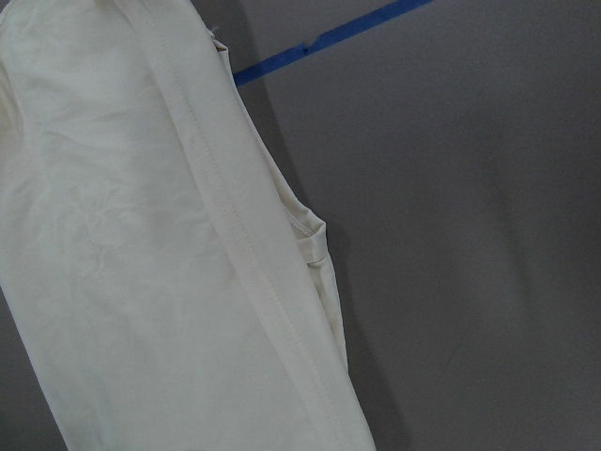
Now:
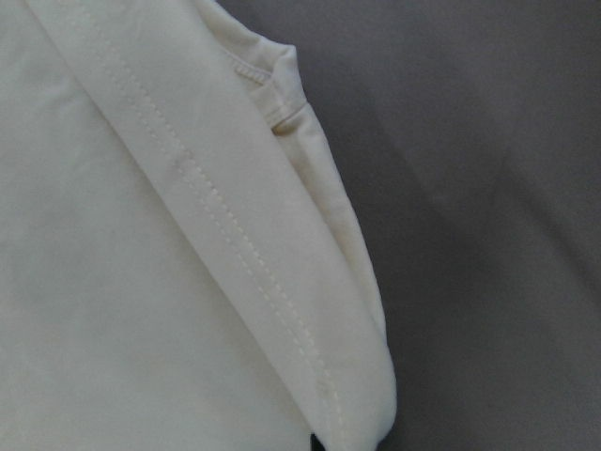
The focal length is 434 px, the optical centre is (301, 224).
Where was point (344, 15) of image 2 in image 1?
[383, 261]
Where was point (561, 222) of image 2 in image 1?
[483, 406]
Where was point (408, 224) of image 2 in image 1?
[397, 383]
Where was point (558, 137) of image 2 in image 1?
[490, 360]
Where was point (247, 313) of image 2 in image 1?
[298, 406]
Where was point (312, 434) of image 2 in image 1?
out of view
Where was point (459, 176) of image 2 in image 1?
[431, 365]
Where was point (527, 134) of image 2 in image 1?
[473, 353]
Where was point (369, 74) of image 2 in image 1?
[391, 297]
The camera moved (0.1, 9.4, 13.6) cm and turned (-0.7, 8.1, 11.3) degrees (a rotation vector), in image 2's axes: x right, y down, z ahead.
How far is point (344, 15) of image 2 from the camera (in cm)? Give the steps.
Match in image 1: (383, 261)
Lens distortion: small
Corrected for the turn = (383, 261) rotated by (0.7, -8.1, -11.3) degrees = (326, 245)
Disparity in y = 245 - 15 = 230 px
Pixels from centre = 245 - 224 = 21 px
Depth = (focal length · move down - pixels from centre · move ahead) / disparity = (434 · 9.4 - 21 · 13.6) / 230 = (4079.6 - 285.6) / 230 = 3794 / 230 = 16.5 cm
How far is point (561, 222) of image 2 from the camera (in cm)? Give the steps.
Match in image 1: (483, 406)
Lens distortion: small
Corrected for the turn = (483, 406) rotated by (0.7, -8.1, -11.3) degrees = (443, 360)
Disparity in y = 360 - 222 = 138 px
Pixels from centre = 360 - 224 = 136 px
Depth = (focal length · move down - pixels from centre · move ahead) / disparity = (434 · 9.4 - 136 · 13.6) / 138 = (4079.6 - 1849.6) / 138 = 2230 / 138 = 16.2 cm
